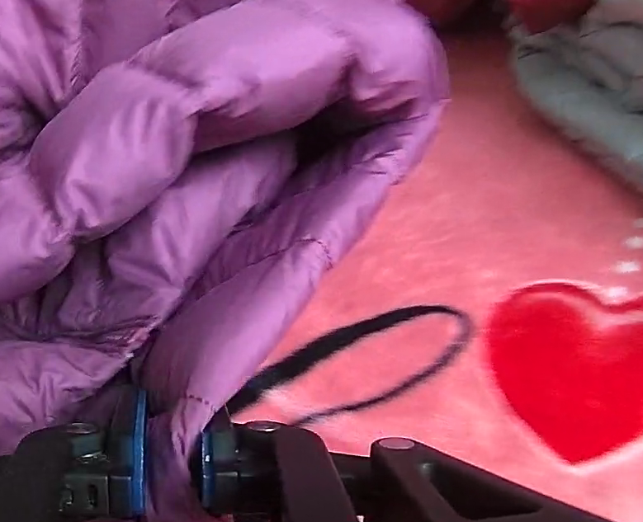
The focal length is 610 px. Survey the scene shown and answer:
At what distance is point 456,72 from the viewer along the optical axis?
43.0 cm

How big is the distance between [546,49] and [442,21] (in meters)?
0.12

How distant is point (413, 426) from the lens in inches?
9.17

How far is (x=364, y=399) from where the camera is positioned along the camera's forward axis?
0.25m

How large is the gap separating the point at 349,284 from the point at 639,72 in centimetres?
18.9

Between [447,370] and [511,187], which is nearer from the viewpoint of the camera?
[447,370]

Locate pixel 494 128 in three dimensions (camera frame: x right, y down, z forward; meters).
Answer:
(0.109, -0.081, 0.368)

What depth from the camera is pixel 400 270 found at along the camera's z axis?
30.5 cm

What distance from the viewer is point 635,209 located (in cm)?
28.0

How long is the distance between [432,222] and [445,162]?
55 mm

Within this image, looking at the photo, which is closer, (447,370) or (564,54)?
(447,370)

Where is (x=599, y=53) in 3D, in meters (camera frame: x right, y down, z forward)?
(0.160, -0.113, 0.306)

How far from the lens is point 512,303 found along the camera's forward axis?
265 mm

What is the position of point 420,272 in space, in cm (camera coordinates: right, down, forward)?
(4.9, 0.5, 29.9)

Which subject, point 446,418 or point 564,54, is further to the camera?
point 564,54

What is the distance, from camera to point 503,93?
39.2 cm

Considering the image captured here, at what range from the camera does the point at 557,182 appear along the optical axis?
1.027 ft

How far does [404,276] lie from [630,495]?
15.4 cm

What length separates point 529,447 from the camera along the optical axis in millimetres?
209

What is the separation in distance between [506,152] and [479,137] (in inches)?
1.02

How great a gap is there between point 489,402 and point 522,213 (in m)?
0.12
